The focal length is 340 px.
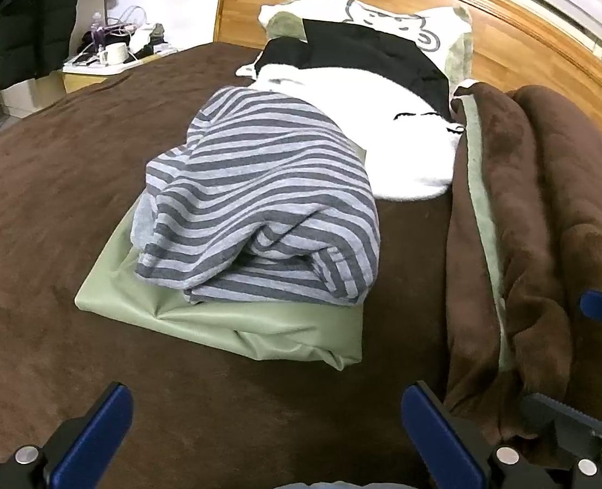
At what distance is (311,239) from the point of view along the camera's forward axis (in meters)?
0.242

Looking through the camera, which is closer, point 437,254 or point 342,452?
point 342,452

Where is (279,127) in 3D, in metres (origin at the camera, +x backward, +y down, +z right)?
(-0.330, -0.120, -0.019)

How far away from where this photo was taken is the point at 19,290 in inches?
11.28

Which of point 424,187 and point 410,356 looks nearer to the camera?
point 410,356

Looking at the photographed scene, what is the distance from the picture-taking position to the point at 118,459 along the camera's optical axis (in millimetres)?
204

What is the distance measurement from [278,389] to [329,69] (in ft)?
2.176

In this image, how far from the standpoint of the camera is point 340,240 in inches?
9.47

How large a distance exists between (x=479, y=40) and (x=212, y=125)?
2.827ft

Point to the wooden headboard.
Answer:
(534, 34)

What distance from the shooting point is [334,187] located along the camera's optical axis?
26.4 centimetres

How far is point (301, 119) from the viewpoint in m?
0.338

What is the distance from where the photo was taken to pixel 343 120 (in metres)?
0.551

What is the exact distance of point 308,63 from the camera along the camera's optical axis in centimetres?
73.5

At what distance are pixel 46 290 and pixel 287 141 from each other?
1.013ft

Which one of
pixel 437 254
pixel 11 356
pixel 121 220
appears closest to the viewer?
pixel 11 356

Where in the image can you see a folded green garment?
[228, 321]

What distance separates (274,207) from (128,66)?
1.264 m

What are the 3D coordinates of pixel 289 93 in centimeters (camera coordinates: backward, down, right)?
(-58.0, -28.1, -1.5)
